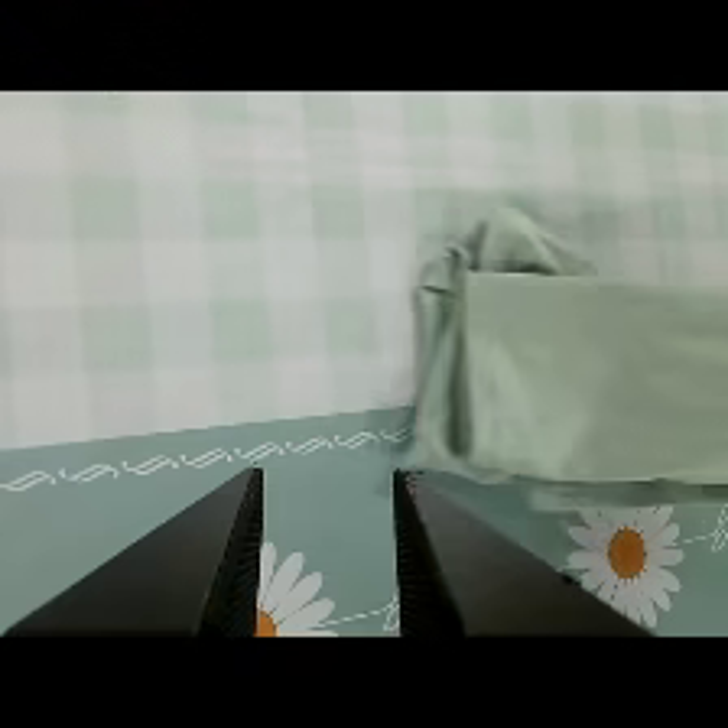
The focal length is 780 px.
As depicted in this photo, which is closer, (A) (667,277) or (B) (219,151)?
(B) (219,151)

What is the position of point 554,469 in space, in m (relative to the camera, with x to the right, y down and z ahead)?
(0.160, 0.070, 0.582)

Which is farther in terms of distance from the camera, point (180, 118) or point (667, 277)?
point (667, 277)

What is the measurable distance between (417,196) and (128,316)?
223 millimetres

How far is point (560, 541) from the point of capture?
0.578 m

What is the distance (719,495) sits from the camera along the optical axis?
651mm

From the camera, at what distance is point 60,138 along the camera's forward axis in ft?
1.498

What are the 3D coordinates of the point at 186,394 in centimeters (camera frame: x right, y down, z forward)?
(-9.2, 1.1, 47.3)

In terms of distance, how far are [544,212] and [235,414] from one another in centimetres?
29.4

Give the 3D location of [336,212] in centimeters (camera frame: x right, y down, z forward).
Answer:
(-0.2, -11.1, 52.7)

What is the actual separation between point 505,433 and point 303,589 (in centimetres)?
18.7

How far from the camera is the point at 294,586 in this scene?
487mm

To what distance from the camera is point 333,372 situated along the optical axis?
1.688 ft

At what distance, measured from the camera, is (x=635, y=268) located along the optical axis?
637mm

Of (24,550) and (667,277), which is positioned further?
(667,277)

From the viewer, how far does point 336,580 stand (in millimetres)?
499

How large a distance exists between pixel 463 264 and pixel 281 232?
140 mm

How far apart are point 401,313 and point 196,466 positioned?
17.6 cm

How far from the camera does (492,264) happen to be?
0.577 metres

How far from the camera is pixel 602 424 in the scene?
608 mm

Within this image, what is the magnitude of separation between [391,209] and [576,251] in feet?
0.543
